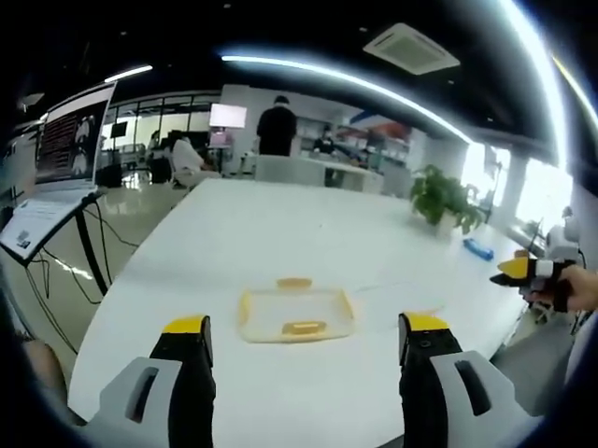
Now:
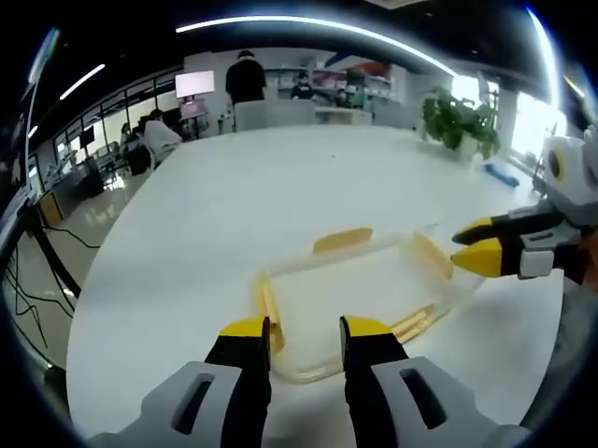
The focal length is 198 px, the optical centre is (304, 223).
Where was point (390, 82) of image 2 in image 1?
[408, 146]
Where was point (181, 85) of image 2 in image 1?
[216, 114]
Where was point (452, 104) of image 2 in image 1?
[440, 184]
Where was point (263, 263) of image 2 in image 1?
[250, 286]
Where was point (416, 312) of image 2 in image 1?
[325, 330]
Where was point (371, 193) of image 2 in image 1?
[333, 258]
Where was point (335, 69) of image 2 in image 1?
[359, 127]
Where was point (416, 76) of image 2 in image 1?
[434, 141]
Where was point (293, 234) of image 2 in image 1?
[272, 275]
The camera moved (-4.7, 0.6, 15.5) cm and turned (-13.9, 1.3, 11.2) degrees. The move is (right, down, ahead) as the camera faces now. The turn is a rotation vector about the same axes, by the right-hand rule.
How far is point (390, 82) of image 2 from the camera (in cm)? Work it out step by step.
Same point in image 1: (408, 146)
Lens distortion: too large to triangulate
Depth by eye ~ 417.0 cm
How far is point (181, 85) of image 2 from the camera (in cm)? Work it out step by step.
Same point in image 1: (216, 114)
Lens distortion: too large to triangulate
Depth by eye ~ 172.5 cm
